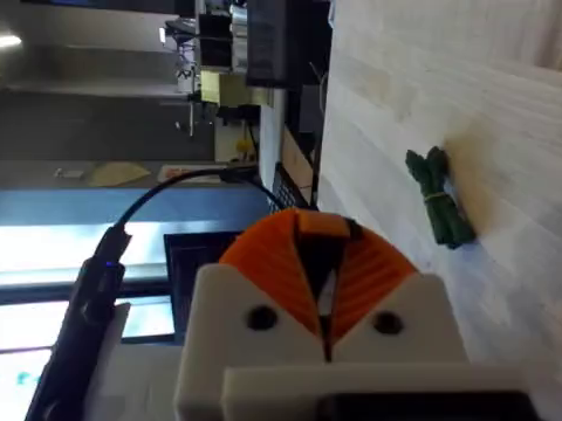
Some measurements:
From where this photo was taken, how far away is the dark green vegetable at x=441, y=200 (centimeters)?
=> 35.0
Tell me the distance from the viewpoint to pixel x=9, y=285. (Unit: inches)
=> 131.4
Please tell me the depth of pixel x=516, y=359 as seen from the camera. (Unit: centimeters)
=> 28.4
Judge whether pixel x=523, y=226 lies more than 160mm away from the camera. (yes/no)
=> Yes.
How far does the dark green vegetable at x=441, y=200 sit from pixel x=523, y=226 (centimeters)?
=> 8.3
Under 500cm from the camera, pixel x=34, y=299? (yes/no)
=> Yes.
